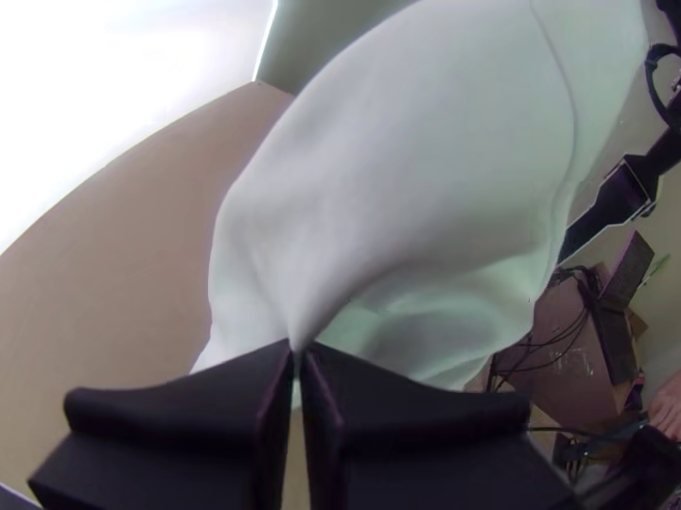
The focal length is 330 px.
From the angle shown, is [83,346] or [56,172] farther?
[56,172]

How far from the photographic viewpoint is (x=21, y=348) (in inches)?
9.53

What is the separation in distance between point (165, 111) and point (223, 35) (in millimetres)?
280

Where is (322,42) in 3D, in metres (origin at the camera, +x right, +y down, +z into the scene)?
(-0.049, -0.939, 1.217)

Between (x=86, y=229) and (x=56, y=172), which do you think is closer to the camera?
(x=86, y=229)

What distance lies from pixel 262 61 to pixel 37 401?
116.5 cm

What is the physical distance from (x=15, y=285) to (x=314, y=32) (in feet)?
4.389

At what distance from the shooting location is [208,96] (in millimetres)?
871

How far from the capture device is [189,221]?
44.1cm

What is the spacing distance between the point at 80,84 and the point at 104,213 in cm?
34.6

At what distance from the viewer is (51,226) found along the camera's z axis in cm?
33.5

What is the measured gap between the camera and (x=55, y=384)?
24.7 cm

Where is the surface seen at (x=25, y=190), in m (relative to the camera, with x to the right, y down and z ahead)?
(-0.662, -0.148, 0.439)

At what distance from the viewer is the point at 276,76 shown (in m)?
1.164

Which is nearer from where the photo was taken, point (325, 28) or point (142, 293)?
point (142, 293)

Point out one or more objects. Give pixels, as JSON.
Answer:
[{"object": "shirt", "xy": [403, 178]}]

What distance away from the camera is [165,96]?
70.3 cm

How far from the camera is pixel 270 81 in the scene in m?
1.145
